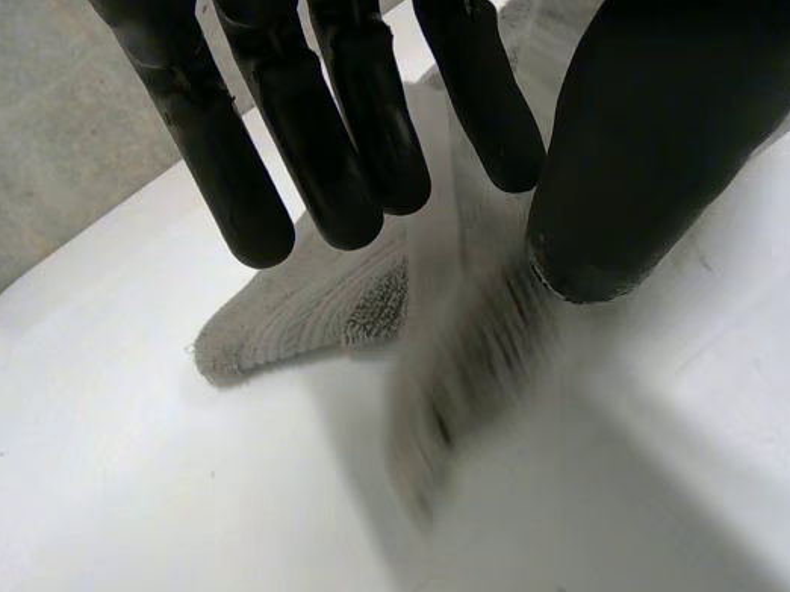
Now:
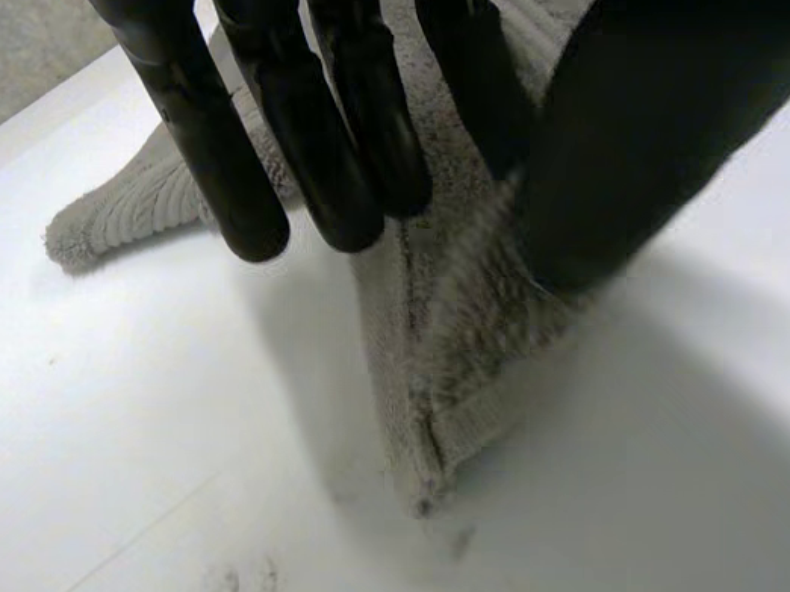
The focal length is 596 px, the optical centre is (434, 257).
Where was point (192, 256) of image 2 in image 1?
[331, 376]
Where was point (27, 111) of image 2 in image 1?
[137, 198]
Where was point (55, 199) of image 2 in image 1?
[182, 298]
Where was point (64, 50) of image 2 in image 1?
[168, 142]
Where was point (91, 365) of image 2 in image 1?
[248, 477]
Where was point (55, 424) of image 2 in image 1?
[224, 532]
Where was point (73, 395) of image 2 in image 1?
[236, 505]
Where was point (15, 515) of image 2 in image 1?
out of view
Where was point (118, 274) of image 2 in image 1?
[260, 387]
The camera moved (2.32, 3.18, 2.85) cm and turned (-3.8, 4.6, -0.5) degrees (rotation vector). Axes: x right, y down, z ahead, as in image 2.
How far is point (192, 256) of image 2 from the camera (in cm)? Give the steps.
Match in image 1: (331, 376)
Lens distortion: small
Without the rotation = (331, 376) rotated by (3.8, -4.6, 0.5) degrees = (281, 336)
Disparity in x = 281 − 192 = 89 px
Pixels from centre = 281 − 434 = -153 px
Depth = (focal length × move right − pixels from centre × move ahead) / disparity = (596 × 2.32 − (-153) × 2.85) / 89 = (1382.72 − (-436.05)) / 89 = 1818.77 / 89 = 20.4 cm
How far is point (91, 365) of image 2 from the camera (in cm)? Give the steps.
Match in image 1: (248, 477)
Lens distortion: small
Without the rotation = (248, 477) rotated by (3.8, -4.6, 0.5) degrees = (197, 437)
Disparity in x = 197 − 91 = 106 px
Pixels from centre = 197 − 434 = -237 px
Depth = (focal length × move right − pixels from centre × move ahead) / disparity = (596 × 2.32 − (-237) × 2.85) / 106 = (1382.72 − (-675.45)) / 106 = 2058.17 / 106 = 19.4 cm
